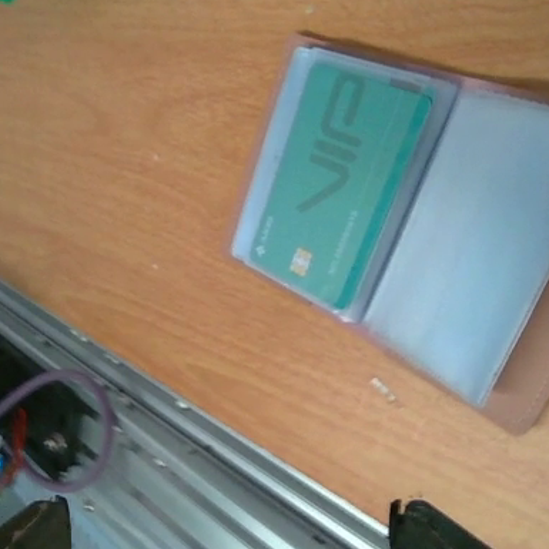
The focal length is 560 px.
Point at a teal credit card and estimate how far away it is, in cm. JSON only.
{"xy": [360, 121], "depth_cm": 21.3}
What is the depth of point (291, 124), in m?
0.233
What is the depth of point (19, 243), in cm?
43.7
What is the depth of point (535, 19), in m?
0.181
